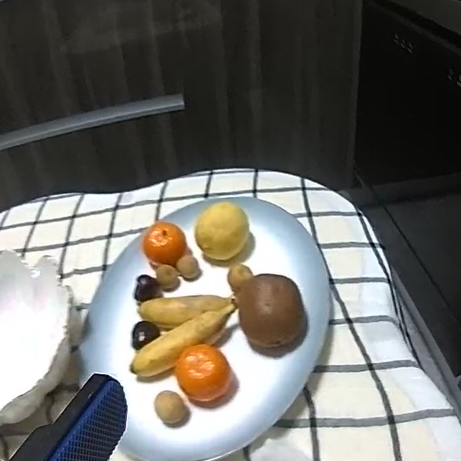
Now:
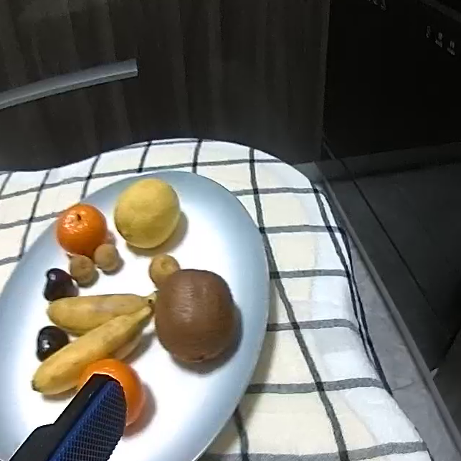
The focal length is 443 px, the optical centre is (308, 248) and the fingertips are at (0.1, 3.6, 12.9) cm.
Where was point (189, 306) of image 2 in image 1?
[270, 301]
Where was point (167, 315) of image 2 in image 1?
[251, 308]
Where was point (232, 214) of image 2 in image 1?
[294, 232]
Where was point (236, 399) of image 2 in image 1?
[305, 376]
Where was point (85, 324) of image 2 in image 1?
[177, 319]
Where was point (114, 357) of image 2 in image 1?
[205, 343]
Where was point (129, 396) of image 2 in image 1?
[217, 375]
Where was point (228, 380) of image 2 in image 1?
[298, 361]
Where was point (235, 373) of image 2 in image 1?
[304, 356]
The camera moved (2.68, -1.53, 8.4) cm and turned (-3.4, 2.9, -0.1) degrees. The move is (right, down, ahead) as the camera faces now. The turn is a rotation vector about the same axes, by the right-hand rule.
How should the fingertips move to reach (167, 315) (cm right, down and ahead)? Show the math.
In image 1: (251, 308)
Lens distortion: too large to triangulate
Estimated depth ≈ 27.7 cm
Right of the camera ≈ -9.2 cm
Down from the camera ≈ 4.4 cm
From the fingertips = (right, down, depth) - fingertips = (-9.2, 4.4, 27.7) - (0.1, 3.6, 12.9) = (-9.3, 0.8, 14.8) cm
Between the fingers? no
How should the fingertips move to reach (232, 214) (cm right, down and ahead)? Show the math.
In image 1: (294, 232)
Lens distortion: small
Without the rotation = (294, 232) rotated by (3.4, -2.9, 0.1) degrees = (271, 205)
Disparity in x = 271 - 232 = 39 px
Pixels from centre = 271 - 308 = -37 px
Depth = (focal length * move right - pixels from centre * move ahead) / disparity = (443 * 2.68 - (-37) * 8.4) / 39 = (1187.24 - (-310.8)) / 39 = 1498.04 / 39 = 38.4 cm
Right of the camera = (x - centre x) * depth / focal length = (232 - 308) * 38.4 / 443 = -6.6 cm
Down from the camera = (y - centre y) * depth / focal length = (214 - 248) * 38.4 / 443 = -2.9 cm
From the fingertips = (right, down, depth) - fingertips = (-6.6, -2.9, 38.4) - (0.1, 3.6, 12.9) = (-6.7, -6.5, 25.5) cm
Between the fingers? no
